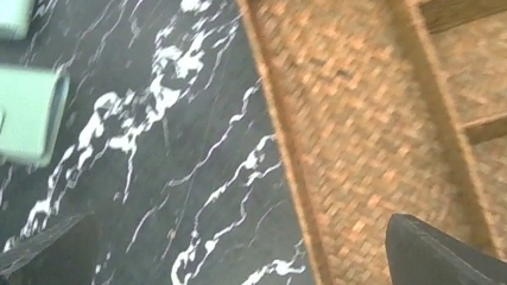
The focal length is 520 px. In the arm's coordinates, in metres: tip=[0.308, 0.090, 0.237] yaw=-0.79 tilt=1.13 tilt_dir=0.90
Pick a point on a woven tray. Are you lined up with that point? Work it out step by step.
Woven tray: pixel (496, 19)
Where the gripper would land, going straight down: (308, 254)
Offset right in the image ≈ 0.132 m
Offset up in the image ≈ 0.162 m
Image right, in the arm's axes = (cos(yaw), sin(yaw)) = (cos(-0.79), sin(-0.79)) = (0.704, -0.710)
Image up, in the arm's axes = (-sin(yaw), cos(yaw)) = (0.710, 0.704)
Move = offset right × image right + offset up × image up = 0.132 × (0.704, -0.710) + 0.162 × (0.710, 0.704) = (0.208, 0.020) m
Goal = tip + move = (0.308, 0.090) + (0.208, 0.020) = (0.516, 0.110) m
Distance to move = √(0.208² + 0.020²) = 0.209 m
Lined up (within 0.02 m)? 0.209 ≥ 0.02, so no
